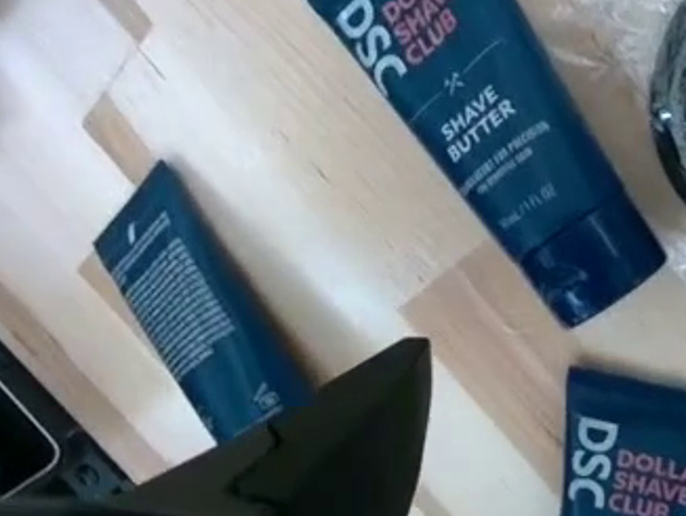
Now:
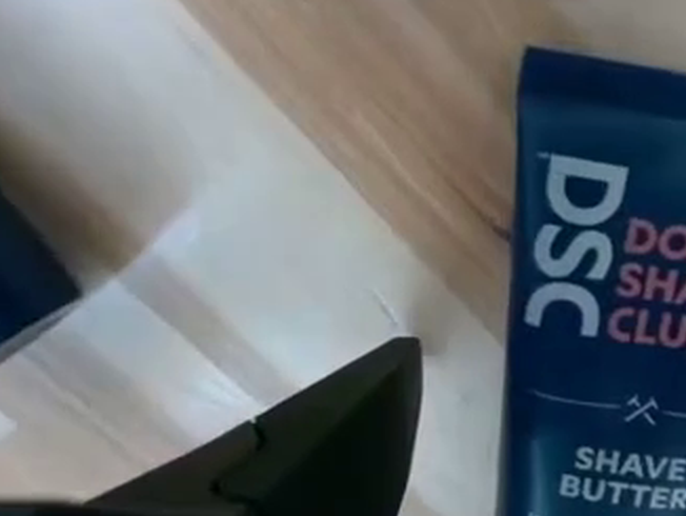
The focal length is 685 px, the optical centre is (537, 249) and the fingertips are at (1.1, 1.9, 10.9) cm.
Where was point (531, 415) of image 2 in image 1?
out of view
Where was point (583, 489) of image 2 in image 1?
out of view
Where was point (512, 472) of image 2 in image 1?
out of view
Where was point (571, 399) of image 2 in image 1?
out of view
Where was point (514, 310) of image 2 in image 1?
[564, 491]
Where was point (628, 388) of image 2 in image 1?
out of view
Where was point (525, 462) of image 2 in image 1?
out of view
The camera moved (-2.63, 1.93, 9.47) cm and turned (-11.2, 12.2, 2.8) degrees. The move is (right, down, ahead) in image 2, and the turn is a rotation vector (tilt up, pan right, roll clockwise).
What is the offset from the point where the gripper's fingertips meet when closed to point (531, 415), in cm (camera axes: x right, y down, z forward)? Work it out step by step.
Match in image 1: out of view, so can't triangulate
Depth by eye ≈ 9.2 cm
Right of the camera = (x - centre x) · depth / focal length = (531 - 537) · 9.2 / 685 = -0.1 cm
Down from the camera = (y - centre y) · depth / focal length = (415 - 249) · 9.2 / 685 = 2.2 cm
From the fingertips = (right, down, depth) - fingertips = (-0.1, 2.2, 9.2) - (1.1, 1.9, 10.9) = (-1.2, 0.3, -1.7) cm
Between the fingers? yes
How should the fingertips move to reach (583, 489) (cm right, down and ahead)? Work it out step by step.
Match in image 1: out of view, so can't triangulate
Depth by eye ≈ 9.3 cm
Right of the camera = (x - centre x) · depth / focal length = (583 - 537) · 9.3 / 685 = 0.6 cm
Down from the camera = (y - centre y) · depth / focal length = (489 - 249) · 9.3 / 685 = 3.3 cm
From the fingertips = (right, down, depth) - fingertips = (0.6, 3.3, 9.3) - (1.1, 1.9, 10.9) = (-0.5, 1.4, -1.6) cm
Between the fingers? yes
